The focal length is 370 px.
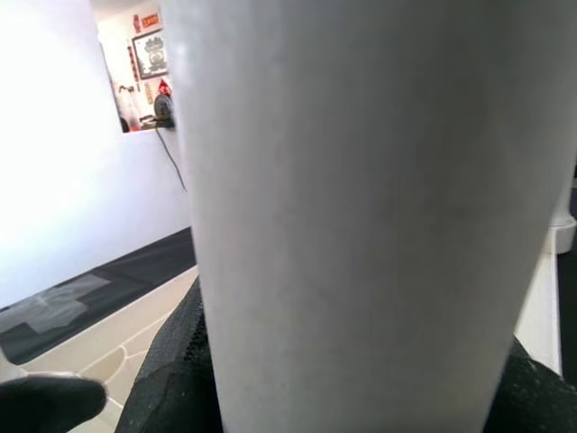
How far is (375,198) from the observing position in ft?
0.143

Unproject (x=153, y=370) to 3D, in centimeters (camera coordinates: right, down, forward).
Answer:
(-2.4, 2.8, 6.4)

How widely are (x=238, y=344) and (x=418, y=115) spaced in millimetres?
42

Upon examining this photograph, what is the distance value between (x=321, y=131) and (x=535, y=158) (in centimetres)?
2.5

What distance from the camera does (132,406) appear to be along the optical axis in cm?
6.1

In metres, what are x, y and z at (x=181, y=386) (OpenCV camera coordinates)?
(-0.018, 0.030, 0.062)

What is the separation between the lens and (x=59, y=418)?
0.163 meters

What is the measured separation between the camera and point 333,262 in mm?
47

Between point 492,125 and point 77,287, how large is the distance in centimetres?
97.9

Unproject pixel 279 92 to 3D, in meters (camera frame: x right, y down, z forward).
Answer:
(-0.001, -0.013, 0.040)

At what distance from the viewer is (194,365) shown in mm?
64

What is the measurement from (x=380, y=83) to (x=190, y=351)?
0.177 feet

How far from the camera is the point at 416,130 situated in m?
0.040

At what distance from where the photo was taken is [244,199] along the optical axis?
47 mm

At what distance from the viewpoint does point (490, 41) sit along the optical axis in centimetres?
3.6

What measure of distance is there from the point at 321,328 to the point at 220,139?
29 mm

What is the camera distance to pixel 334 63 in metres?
0.039
